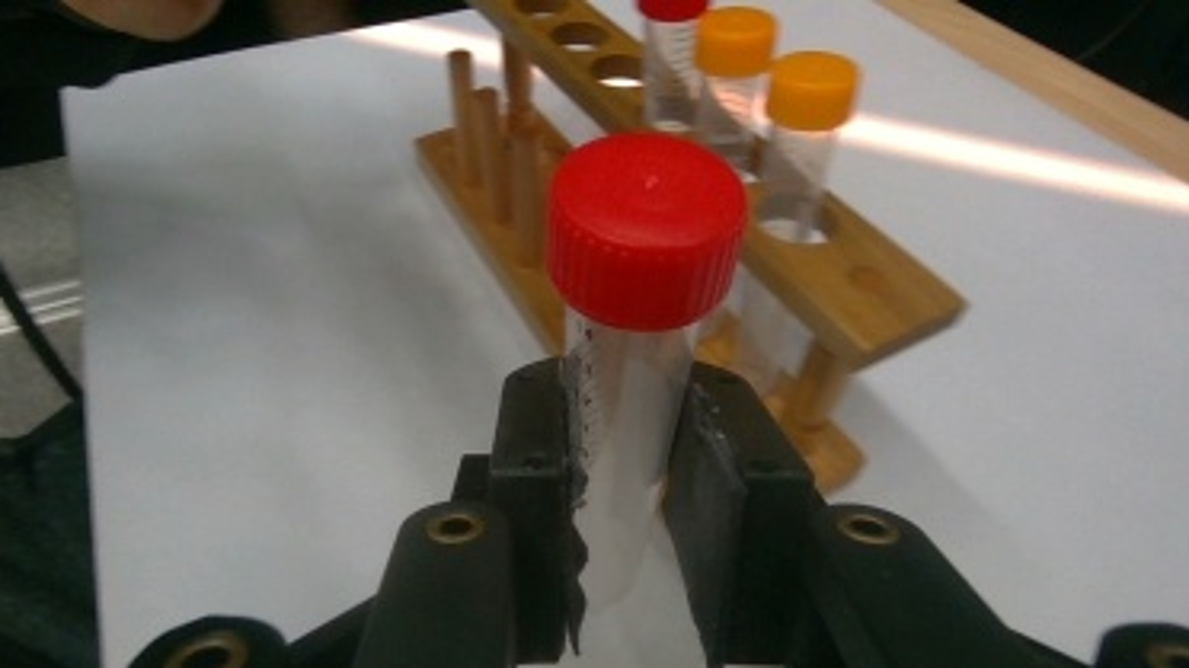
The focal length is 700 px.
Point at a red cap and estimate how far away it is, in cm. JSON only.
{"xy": [644, 193], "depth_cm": 6.0}
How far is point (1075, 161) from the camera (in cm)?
35.3
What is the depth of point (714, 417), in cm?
8.3
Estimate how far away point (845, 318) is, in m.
0.167
